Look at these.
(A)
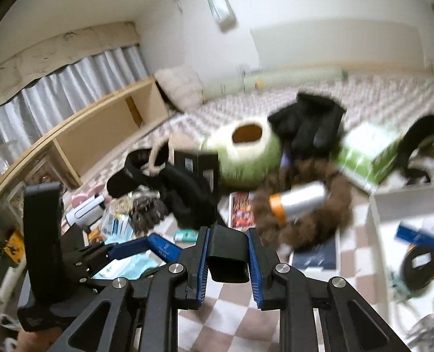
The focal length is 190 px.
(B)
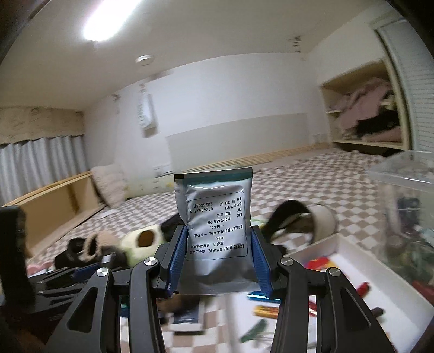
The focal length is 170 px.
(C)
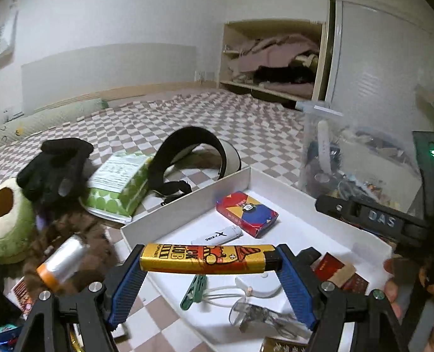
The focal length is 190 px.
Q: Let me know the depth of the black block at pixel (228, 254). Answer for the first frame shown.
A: It's roughly 0.092 m from the lens.
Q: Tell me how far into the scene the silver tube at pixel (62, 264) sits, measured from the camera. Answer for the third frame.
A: Somewhere near 0.166 m.
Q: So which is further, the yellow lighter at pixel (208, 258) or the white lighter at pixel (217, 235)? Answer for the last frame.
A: The white lighter, it's more distant.
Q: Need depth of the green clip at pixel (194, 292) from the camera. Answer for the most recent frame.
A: The depth is 0.185 m.
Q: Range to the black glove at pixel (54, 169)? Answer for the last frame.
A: 0.244 m or so.
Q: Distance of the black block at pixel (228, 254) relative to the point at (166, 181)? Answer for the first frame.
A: Just about 0.302 m.
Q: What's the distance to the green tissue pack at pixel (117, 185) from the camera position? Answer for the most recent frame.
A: 0.294 m.
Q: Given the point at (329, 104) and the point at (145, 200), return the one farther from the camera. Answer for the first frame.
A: The more distant is the point at (145, 200).
